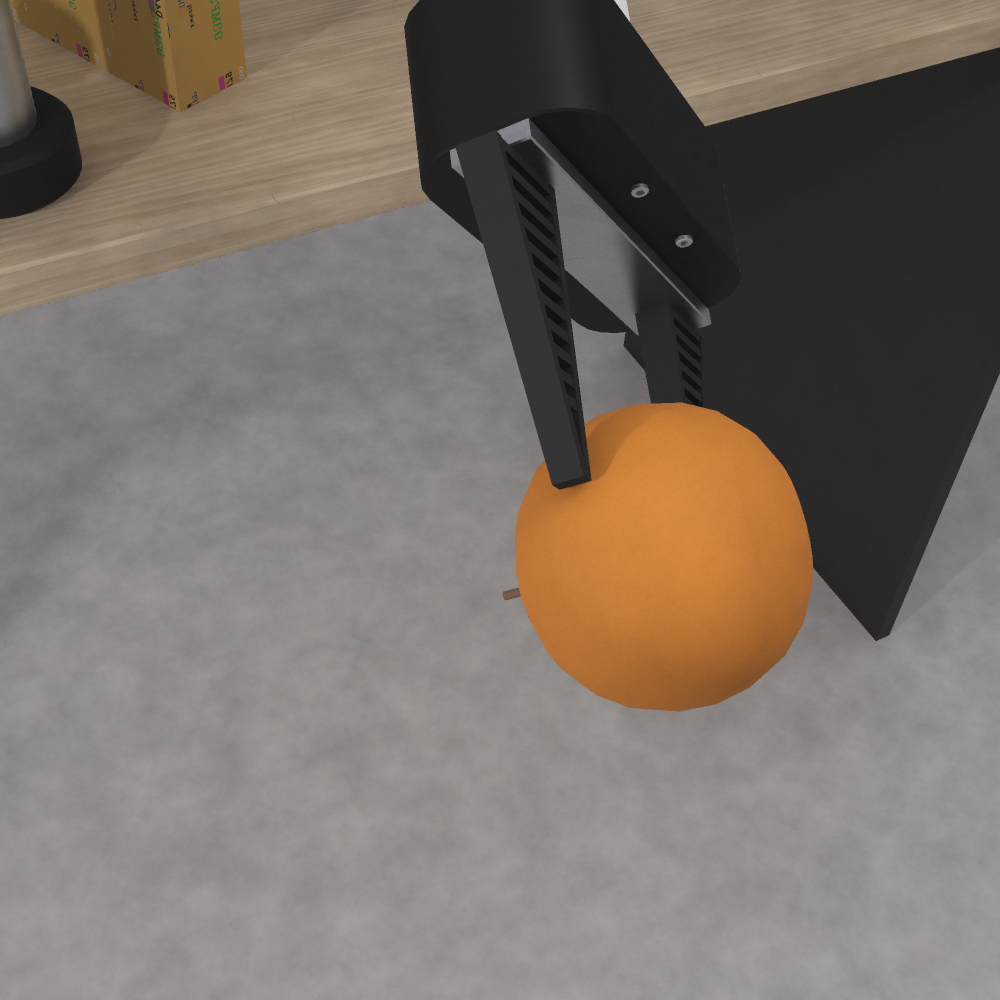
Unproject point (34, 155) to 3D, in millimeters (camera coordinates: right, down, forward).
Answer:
(-255, -189, 750)

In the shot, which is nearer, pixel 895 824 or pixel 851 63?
pixel 851 63

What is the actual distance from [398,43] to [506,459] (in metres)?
0.92

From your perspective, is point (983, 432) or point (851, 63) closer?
point (851, 63)

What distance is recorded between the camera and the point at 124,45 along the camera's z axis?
0.84m

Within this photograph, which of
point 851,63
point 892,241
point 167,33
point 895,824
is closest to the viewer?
point 167,33

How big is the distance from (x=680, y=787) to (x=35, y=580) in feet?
2.59

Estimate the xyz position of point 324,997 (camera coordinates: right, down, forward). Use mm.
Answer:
(-167, 474, 1303)

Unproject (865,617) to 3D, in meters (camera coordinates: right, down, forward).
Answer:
(0.433, 0.139, 1.622)

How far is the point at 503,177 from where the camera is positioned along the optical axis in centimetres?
32.9

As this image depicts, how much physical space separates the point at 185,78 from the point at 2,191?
146 millimetres

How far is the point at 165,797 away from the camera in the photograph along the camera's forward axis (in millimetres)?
1439

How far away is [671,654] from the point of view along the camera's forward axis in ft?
1.07

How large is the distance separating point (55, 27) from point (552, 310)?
67.5 centimetres

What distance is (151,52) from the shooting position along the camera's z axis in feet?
2.72

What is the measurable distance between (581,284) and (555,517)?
0.10 metres

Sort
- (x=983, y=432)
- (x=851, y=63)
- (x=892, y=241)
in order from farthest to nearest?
(x=983, y=432)
(x=892, y=241)
(x=851, y=63)

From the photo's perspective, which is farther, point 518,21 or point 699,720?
point 699,720

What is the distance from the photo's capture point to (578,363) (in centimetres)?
192.5

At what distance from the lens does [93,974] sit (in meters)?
1.31

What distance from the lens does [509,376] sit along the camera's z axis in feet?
6.24

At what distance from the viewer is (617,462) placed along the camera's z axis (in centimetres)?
33.1

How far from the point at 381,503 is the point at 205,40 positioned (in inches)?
37.17
